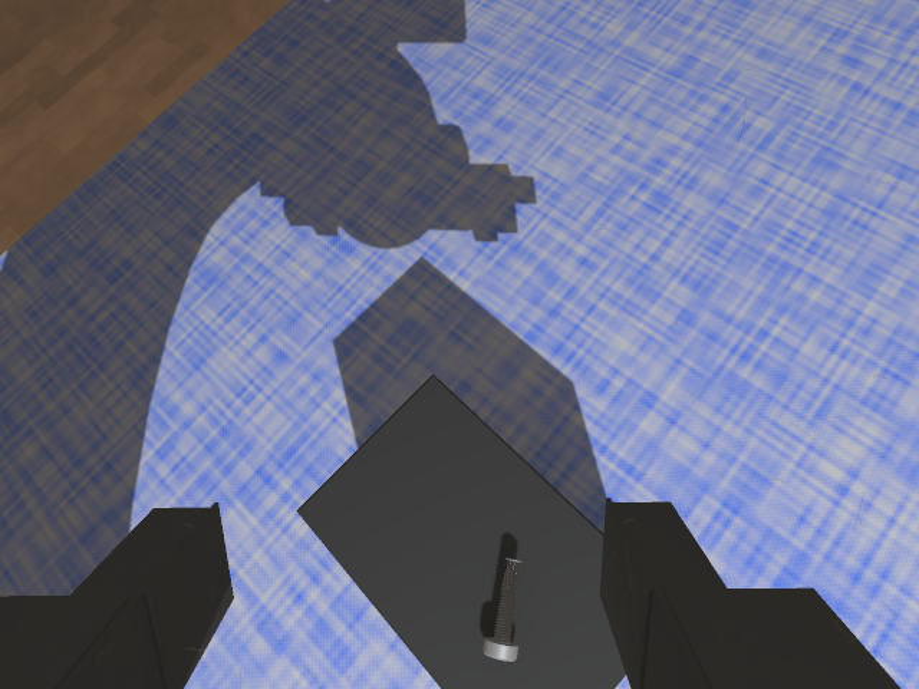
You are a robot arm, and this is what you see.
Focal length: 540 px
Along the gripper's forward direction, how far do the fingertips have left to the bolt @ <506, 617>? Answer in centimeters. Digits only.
4.0
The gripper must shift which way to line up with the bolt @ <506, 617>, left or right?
right
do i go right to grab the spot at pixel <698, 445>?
Yes.
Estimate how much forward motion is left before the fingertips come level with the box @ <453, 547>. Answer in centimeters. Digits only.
5.8
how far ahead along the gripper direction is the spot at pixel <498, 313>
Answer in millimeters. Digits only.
201
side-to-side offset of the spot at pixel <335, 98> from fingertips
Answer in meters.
0.078 to the left
